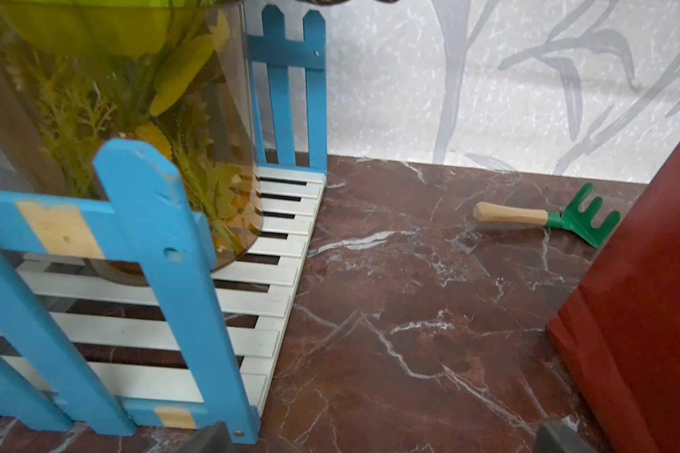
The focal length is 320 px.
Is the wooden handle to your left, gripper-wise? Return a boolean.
False
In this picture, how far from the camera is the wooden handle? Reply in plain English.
The wooden handle sits about 36.2 cm away.
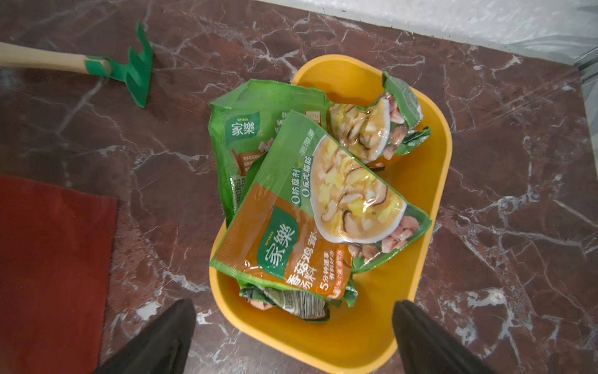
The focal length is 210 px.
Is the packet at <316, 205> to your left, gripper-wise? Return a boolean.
False
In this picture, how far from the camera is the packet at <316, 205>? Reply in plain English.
The packet at <316, 205> sits about 16.8 cm away.
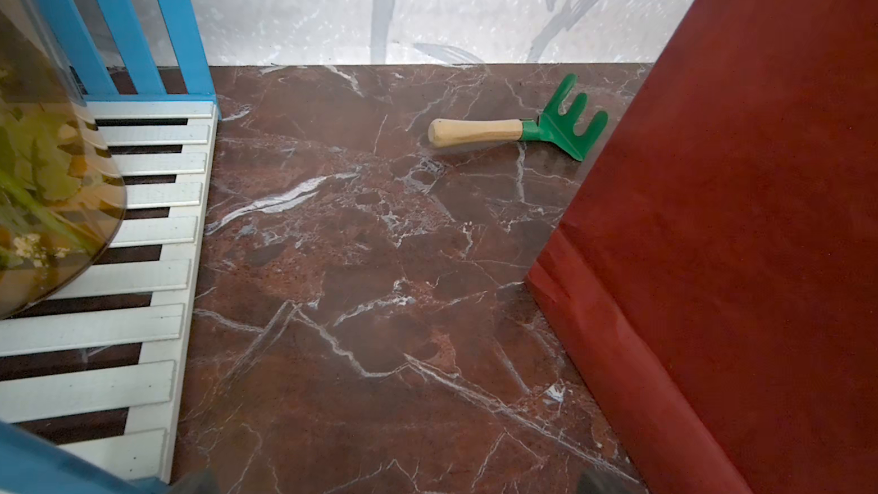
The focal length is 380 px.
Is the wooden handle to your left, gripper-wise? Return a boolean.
False
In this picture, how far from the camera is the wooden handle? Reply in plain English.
The wooden handle sits about 32.1 cm away.
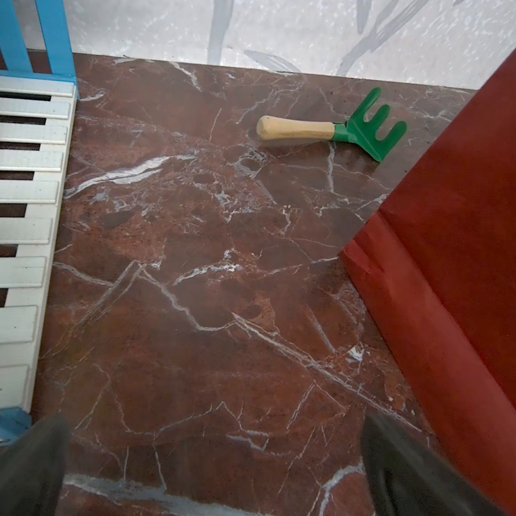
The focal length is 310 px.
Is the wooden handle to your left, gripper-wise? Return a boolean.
False
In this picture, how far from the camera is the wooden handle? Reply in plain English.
The wooden handle sits about 30.9 cm away.
